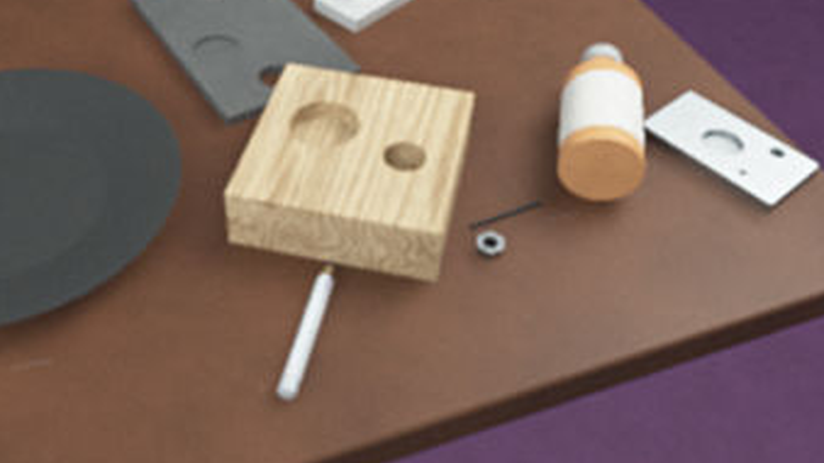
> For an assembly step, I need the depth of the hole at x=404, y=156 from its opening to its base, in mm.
roughly 18 mm
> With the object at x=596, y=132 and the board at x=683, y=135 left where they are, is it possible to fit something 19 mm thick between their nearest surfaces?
no
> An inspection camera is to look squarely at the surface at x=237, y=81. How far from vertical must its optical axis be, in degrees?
roughly 0 degrees
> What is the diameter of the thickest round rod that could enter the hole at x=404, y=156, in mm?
roughly 29 mm
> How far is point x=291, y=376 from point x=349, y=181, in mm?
roughly 132 mm
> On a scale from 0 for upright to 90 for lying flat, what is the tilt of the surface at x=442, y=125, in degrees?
roughly 90 degrees
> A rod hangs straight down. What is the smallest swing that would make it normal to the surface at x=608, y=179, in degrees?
roughly 90 degrees
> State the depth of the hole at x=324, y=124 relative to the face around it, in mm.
roughly 15 mm
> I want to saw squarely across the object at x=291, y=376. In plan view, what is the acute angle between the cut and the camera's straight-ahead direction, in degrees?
roughly 79 degrees
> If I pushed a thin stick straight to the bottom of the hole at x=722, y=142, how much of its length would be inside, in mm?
roughly 8 mm
